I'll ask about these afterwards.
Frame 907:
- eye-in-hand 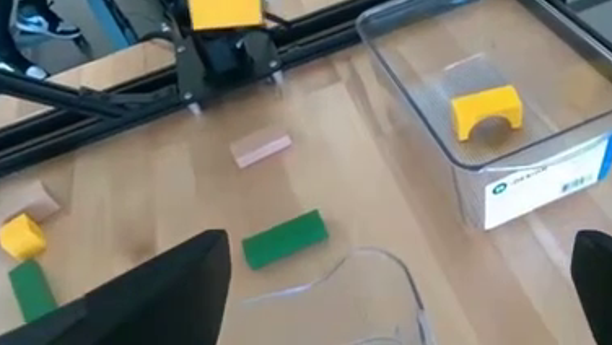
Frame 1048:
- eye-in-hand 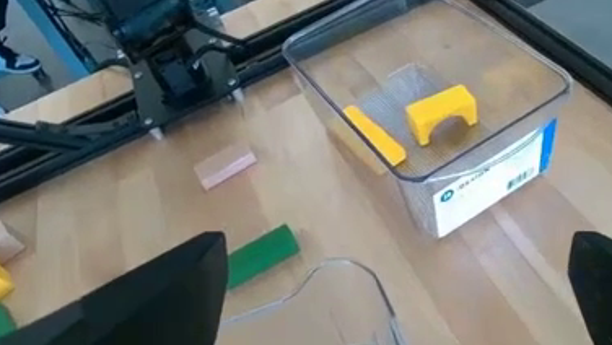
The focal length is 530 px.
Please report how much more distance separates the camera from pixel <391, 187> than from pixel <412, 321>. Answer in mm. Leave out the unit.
90
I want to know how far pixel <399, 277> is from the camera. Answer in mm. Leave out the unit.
427
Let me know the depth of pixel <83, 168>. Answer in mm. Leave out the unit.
639
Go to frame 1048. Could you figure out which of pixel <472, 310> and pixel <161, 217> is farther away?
pixel <161, 217>
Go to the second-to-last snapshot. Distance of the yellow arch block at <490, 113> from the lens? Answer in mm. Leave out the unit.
476
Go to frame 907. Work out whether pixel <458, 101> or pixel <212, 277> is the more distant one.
pixel <458, 101>
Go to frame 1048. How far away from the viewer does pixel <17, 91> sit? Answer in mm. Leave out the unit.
2319
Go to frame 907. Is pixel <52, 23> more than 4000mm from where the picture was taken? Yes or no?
no
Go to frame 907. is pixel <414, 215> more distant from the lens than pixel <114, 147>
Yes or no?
no
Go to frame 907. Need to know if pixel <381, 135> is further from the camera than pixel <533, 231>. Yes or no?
yes
